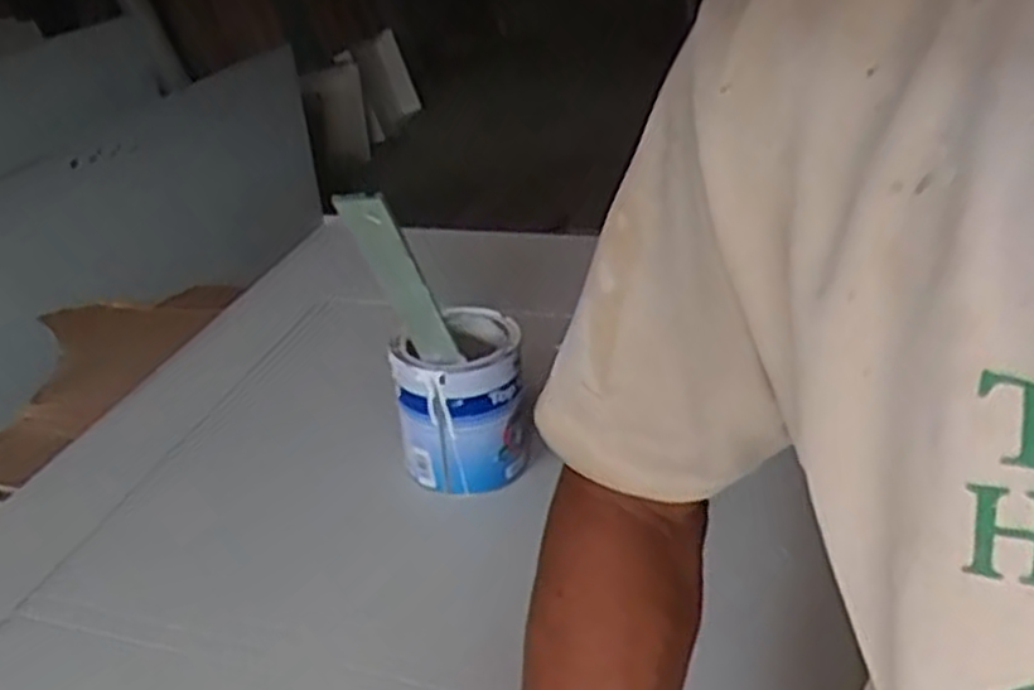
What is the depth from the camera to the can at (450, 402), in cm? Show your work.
Opposite edges: (457, 306), (457, 494)
Actual span parallel to the image plane ≈ 16.3 cm
Apparent span = 494 − 306 = 188 px
Focal length ≈ 940 px
Depth = focal length × actual span / apparent span = 940 × 16.3 / 188 = 81.5 cm
